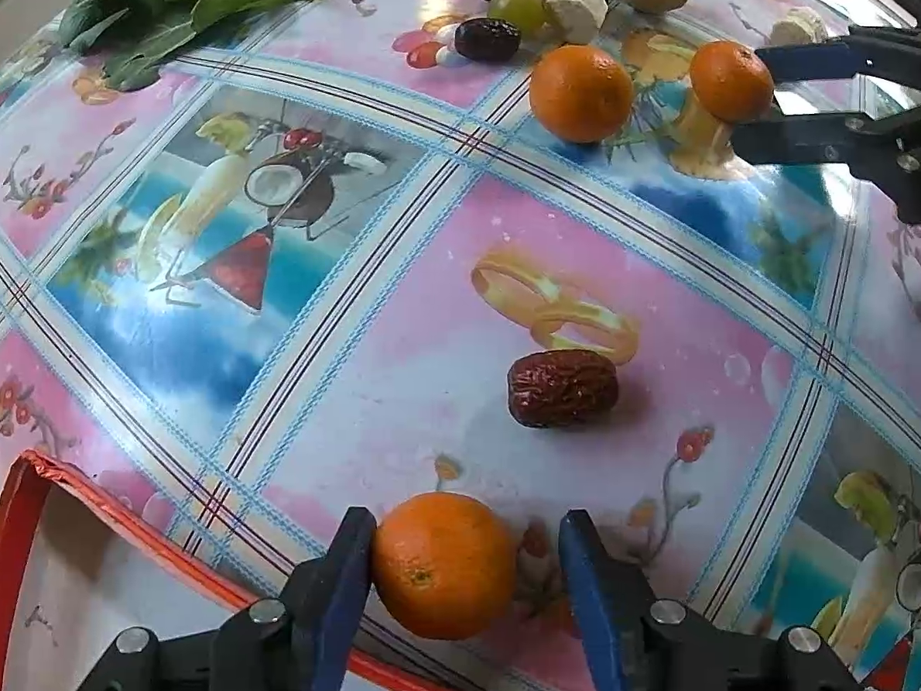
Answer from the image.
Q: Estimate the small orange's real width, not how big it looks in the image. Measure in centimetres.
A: approximately 3.2 cm
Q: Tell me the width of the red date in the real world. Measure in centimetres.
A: approximately 1.9 cm
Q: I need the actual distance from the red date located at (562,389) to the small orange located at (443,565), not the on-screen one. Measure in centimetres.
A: approximately 4.9 cm
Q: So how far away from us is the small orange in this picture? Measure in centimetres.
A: approximately 9.3 cm
